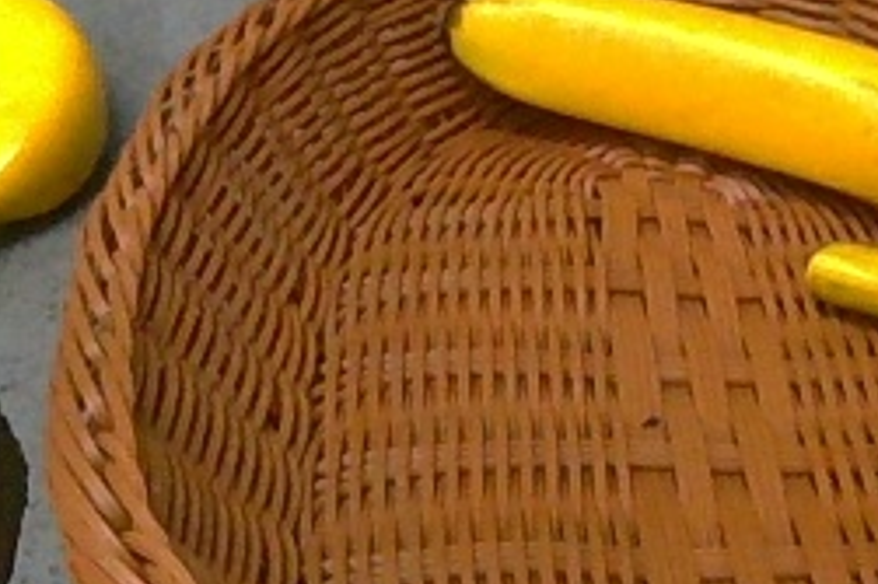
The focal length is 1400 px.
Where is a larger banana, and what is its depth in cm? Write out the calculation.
Location: (865, 120)
Edge pixels: (769, 167), (811, 34)
Size in the image = sqrt((811 - 769)^2 + (167 - 34)^2) = 139 px
True size ≈ 3.8 cm
Distance from the camera = focal length * true size / size in the image = 1400 * 3.8 / 139 = 38.3 cm
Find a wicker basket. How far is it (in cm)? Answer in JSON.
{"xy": [522, 547], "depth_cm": 28.2}
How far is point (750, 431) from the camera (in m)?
0.31
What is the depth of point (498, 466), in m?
0.30
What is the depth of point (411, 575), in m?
0.28
